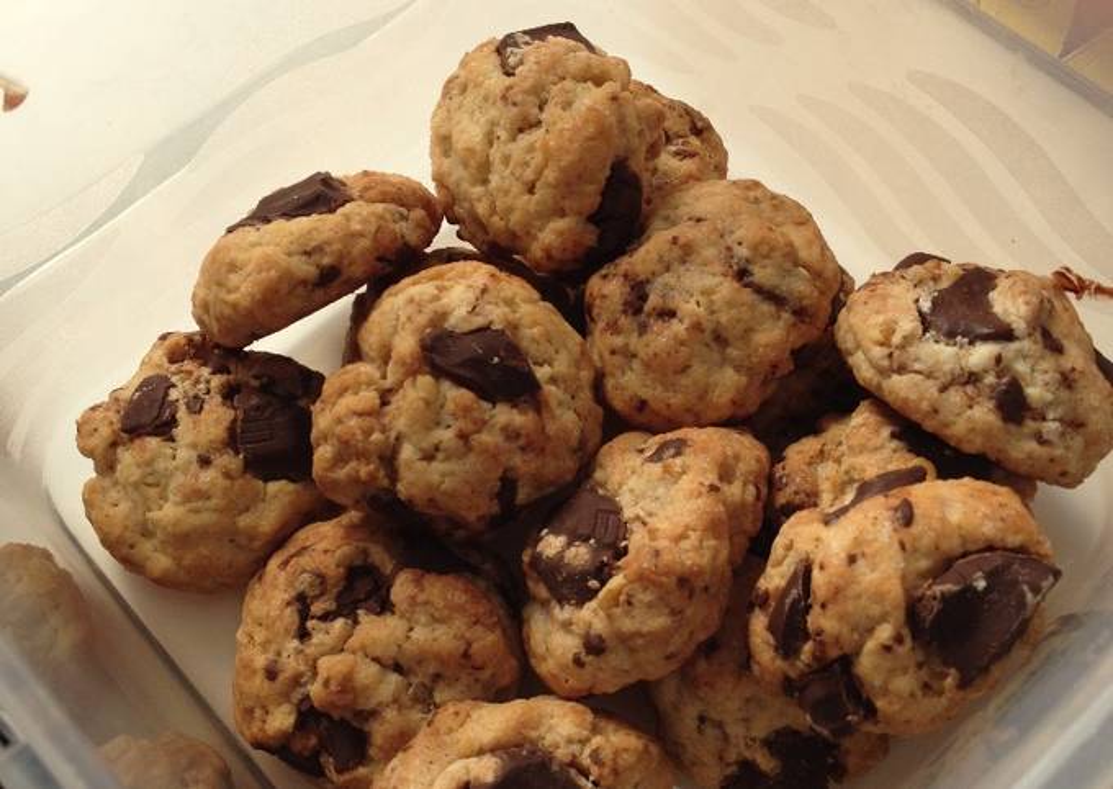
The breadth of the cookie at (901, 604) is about 5 cm.
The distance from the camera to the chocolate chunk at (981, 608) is 28 cm.
